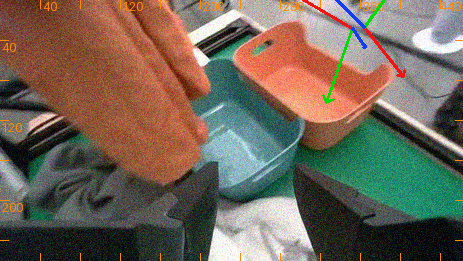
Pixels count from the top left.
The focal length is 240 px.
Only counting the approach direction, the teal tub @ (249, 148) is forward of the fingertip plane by 36 centimetres.
